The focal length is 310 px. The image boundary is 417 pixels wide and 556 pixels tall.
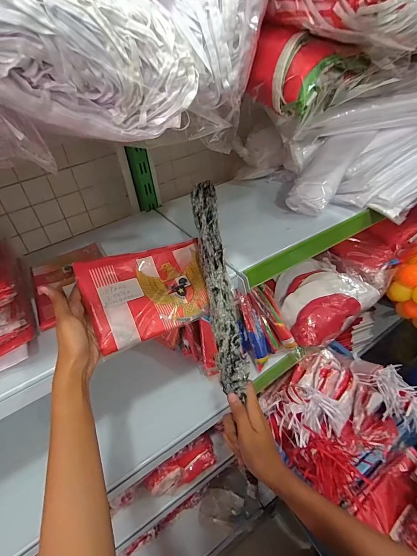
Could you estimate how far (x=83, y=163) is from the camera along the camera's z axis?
645mm

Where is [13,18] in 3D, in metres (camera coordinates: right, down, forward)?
(-0.094, -0.125, 0.148)

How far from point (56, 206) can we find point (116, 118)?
532 mm

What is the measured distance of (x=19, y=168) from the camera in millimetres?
597

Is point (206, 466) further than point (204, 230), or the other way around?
point (206, 466)

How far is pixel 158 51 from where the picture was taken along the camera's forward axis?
198 millimetres

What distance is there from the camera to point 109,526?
1.084ft

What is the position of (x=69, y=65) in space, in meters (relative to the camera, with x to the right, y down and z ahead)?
(-0.079, -0.120, 0.175)

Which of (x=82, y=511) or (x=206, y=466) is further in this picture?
(x=206, y=466)

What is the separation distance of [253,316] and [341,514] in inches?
16.73

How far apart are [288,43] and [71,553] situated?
516 millimetres

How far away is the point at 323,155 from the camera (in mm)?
711

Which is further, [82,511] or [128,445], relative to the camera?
[128,445]

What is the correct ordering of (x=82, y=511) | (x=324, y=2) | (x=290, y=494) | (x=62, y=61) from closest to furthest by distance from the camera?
(x=62, y=61) < (x=324, y=2) < (x=82, y=511) < (x=290, y=494)

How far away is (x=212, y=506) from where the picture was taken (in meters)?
1.062

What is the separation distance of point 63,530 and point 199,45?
44.9cm

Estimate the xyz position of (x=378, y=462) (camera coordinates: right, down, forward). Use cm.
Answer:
(42.7, 46.3, 78.7)

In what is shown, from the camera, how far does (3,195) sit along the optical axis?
605 millimetres

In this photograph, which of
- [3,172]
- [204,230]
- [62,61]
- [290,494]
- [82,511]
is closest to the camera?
[62,61]

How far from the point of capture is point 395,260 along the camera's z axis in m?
0.890

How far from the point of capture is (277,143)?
0.789m

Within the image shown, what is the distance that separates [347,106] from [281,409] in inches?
30.10
